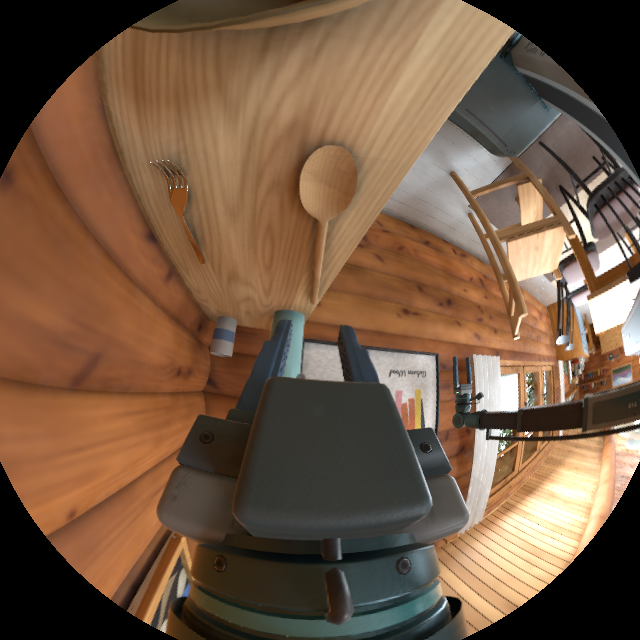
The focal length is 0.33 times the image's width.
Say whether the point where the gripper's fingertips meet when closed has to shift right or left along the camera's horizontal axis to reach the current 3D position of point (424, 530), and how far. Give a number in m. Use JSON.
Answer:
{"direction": "right", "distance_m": 0.028}

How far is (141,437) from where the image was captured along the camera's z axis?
0.685ft

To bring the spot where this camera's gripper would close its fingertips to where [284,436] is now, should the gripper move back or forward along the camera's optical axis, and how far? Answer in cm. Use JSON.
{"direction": "back", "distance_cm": 13.6}

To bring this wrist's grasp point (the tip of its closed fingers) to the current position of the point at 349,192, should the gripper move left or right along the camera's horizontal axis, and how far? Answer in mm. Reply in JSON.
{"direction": "right", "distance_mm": 30}

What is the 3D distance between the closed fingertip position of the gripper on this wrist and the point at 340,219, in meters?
0.123

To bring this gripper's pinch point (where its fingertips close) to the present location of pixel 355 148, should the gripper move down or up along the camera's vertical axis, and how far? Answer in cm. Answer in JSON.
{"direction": "up", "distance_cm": 14.3}

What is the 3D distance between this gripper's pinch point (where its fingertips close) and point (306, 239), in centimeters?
12.7

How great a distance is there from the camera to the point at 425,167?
2.636ft

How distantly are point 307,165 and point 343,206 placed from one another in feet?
0.186

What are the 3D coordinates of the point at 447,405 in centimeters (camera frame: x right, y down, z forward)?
(64.2, 43.1, 86.7)

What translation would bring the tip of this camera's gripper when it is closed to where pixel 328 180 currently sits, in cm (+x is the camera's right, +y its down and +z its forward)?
(1.1, -12.8, -1.6)

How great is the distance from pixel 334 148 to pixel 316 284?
0.213 metres

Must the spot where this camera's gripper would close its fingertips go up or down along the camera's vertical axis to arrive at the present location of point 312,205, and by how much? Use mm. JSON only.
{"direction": "up", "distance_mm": 116}

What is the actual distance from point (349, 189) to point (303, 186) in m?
0.040

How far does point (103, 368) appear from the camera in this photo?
0.487 feet

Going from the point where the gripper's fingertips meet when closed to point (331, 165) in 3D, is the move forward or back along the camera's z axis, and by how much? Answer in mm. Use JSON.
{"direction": "back", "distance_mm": 32}

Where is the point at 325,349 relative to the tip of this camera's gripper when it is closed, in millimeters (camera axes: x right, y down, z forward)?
(24, 99, 601)

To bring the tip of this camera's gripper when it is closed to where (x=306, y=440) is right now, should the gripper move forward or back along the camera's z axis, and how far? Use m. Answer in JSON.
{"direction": "back", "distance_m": 0.136}

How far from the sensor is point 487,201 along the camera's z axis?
86.7 cm

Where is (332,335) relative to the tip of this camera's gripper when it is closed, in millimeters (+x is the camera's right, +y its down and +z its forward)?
(52, 50, 644)
